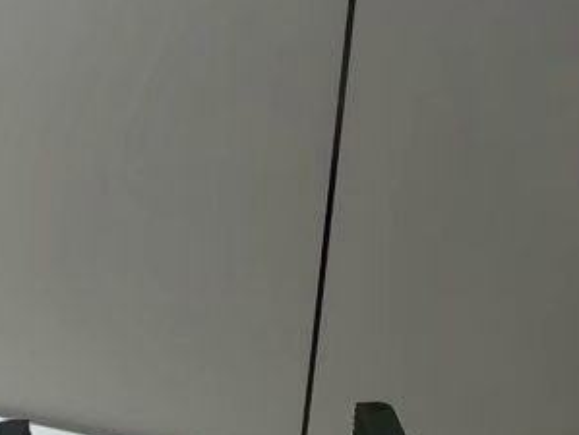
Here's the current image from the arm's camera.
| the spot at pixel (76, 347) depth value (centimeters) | 58 |
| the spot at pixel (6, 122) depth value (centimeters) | 52 |
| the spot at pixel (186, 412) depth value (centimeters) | 58 |
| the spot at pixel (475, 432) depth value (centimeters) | 54 |
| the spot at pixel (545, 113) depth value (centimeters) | 46 |
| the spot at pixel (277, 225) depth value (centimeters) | 51 |
